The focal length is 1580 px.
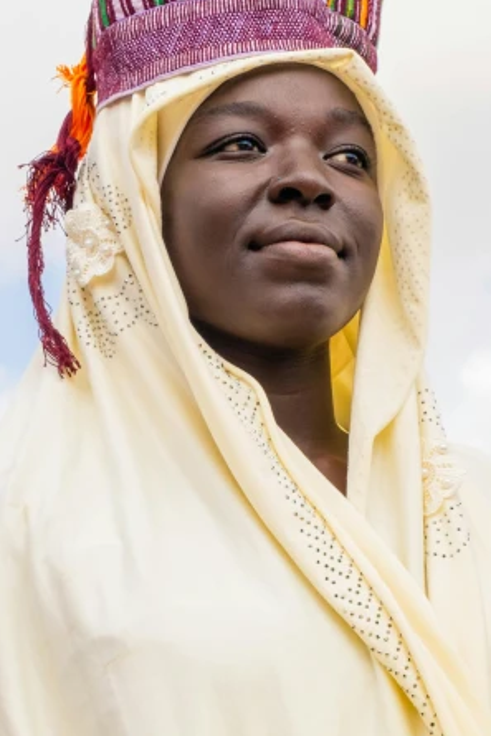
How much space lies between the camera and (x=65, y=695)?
2478mm

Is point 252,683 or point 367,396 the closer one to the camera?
point 252,683

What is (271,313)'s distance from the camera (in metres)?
2.79

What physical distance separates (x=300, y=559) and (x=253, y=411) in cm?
31

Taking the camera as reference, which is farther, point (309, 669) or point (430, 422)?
point (430, 422)

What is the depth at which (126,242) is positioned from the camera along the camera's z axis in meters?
2.88

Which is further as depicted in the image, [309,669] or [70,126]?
[70,126]

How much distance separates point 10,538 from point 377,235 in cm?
88

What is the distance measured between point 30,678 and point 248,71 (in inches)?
45.1

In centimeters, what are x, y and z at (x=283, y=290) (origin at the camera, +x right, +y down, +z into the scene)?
(7, -14, 278)

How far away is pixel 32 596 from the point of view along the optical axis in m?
2.54

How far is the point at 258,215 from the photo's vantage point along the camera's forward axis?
277cm

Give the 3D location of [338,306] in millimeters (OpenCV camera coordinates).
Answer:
(166, -110, 2828)

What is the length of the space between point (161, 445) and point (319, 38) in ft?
2.77

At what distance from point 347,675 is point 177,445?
502mm

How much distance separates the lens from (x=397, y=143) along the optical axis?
3.06 metres

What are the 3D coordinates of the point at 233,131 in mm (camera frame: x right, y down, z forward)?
(-21, -426, 2840)

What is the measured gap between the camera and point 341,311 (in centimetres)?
285

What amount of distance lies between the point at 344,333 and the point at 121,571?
92cm

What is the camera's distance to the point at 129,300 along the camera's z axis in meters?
2.87

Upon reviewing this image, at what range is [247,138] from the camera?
9.35 feet
